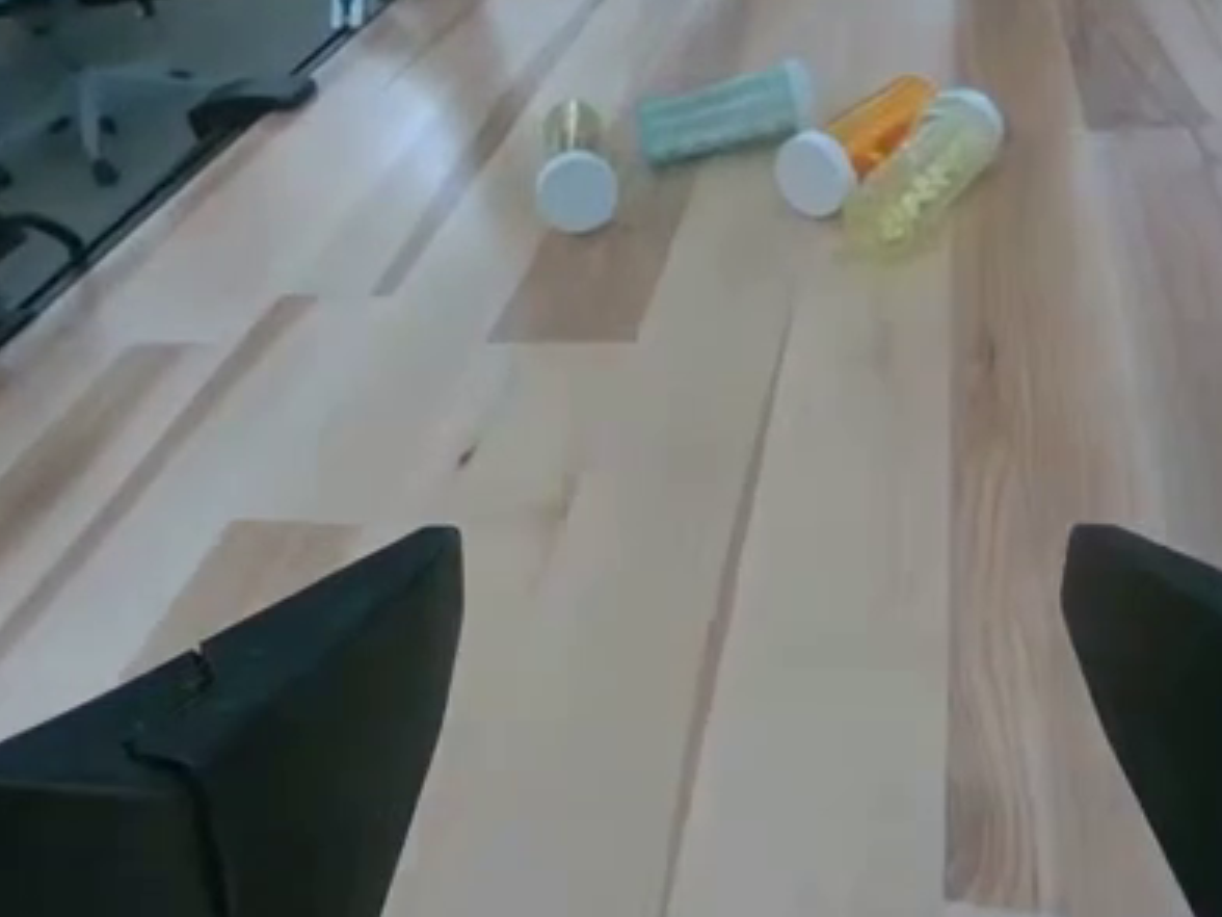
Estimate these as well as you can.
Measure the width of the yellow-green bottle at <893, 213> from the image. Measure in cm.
2.4 cm
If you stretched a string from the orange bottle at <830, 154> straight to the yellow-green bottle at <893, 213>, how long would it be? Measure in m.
0.027 m
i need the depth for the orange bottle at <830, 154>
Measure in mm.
309 mm
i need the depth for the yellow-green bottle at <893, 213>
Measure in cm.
30.1 cm
